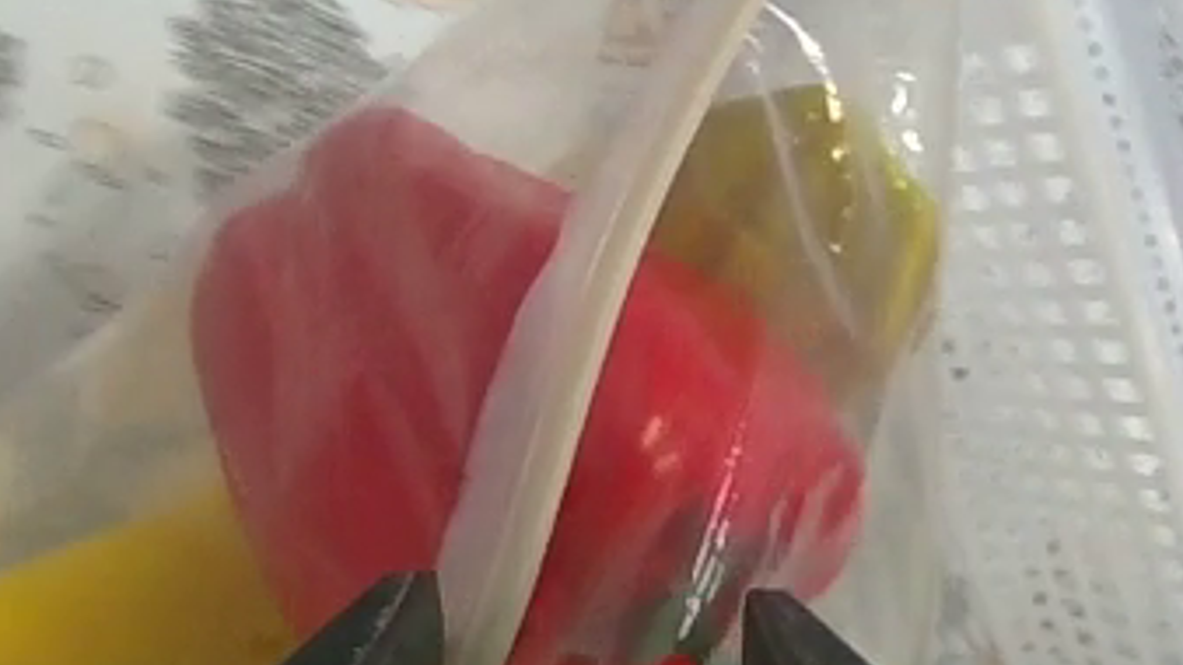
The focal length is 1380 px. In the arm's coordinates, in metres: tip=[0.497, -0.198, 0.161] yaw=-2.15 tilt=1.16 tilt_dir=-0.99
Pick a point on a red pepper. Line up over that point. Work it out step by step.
Red pepper: pixel (358, 292)
Spot straight below the gripper: (551, 609)
Error right in the picture ≈ -0.008 m
Error up in the picture ≈ 0.039 m
Picture right, in the arm's axes = (cos(yaw), sin(yaw)) = (cos(-2.15), sin(-2.15)) = (-0.547, -0.837)
Picture up, in the arm's axes = (-sin(yaw), cos(yaw)) = (0.837, -0.547)
Move = error right · picture right + error up · picture up = -0.008 · (-0.547, -0.837) + 0.039 · (0.837, -0.547) = (0.037, -0.015) m
Goal = tip + move = (0.497, -0.198) + (0.037, -0.015) = (0.534, -0.213) m
Length of the move = √(0.037² + (-0.015)²) = 0.040 m
Lined up before the move (within 0.02 m)? 0.040 ≥ 0.02, so no
